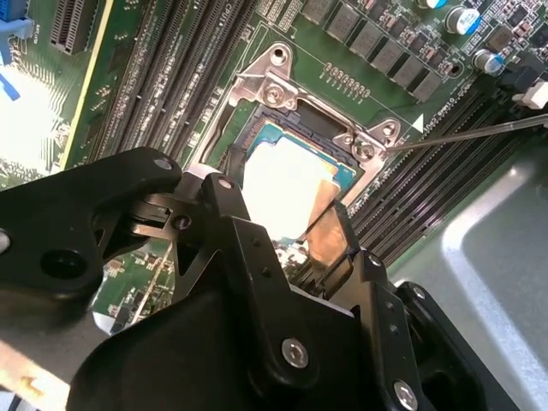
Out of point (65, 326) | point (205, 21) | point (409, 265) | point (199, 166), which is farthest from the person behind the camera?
point (409, 265)

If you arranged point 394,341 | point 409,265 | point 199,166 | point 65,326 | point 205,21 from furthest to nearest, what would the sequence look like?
1. point 409,265
2. point 199,166
3. point 205,21
4. point 394,341
5. point 65,326

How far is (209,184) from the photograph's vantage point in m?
0.114

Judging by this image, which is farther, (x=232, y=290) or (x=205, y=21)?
(x=205, y=21)

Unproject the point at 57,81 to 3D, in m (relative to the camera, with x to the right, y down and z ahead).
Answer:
(-0.085, -0.049, 0.133)

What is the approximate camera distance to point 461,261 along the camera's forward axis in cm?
16.4

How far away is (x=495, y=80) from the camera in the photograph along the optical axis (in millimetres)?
129

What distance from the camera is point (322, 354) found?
0.076m

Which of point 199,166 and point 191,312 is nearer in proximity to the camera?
point 191,312

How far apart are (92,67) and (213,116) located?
0.050m

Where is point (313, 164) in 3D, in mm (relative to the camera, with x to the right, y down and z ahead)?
(17, -17, 146)

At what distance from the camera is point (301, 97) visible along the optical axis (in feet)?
0.442

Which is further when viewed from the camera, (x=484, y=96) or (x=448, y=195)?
(x=448, y=195)

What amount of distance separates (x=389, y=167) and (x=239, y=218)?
0.088 metres

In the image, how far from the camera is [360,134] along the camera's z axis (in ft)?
0.468

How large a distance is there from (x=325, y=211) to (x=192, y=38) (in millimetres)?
89

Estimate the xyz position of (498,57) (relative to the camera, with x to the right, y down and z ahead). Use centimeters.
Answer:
(8.2, -5.4, 12.2)

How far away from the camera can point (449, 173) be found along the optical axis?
0.157 m

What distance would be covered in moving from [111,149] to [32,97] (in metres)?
0.036

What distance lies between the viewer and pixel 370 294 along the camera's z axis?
9.9cm

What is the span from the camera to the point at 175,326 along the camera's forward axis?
64mm

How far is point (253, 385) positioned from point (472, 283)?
13.2 centimetres

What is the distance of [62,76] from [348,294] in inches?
5.34
